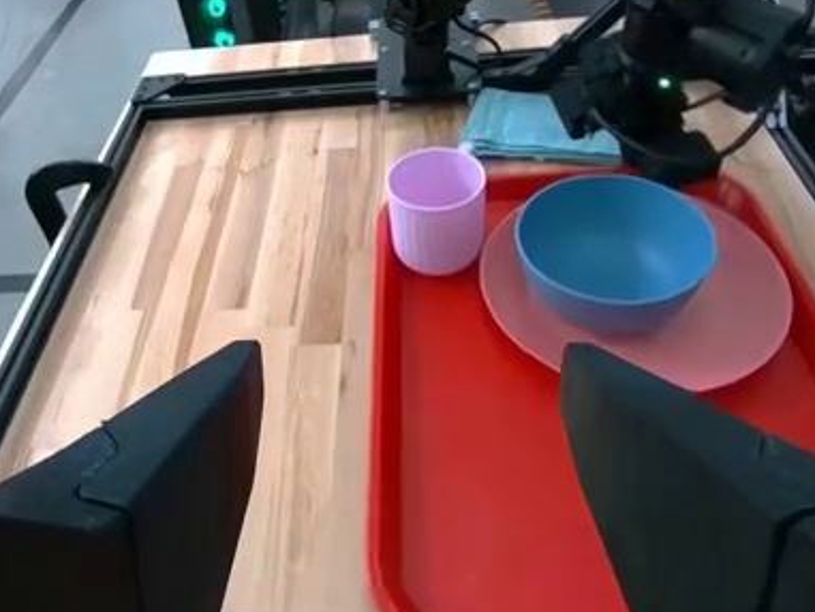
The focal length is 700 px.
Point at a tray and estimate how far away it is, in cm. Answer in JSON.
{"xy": [490, 565], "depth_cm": 45.6}
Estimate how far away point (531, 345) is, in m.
0.560
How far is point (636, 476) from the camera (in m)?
0.083
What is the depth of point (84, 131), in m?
2.451
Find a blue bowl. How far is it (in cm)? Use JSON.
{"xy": [614, 232], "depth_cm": 63.1}
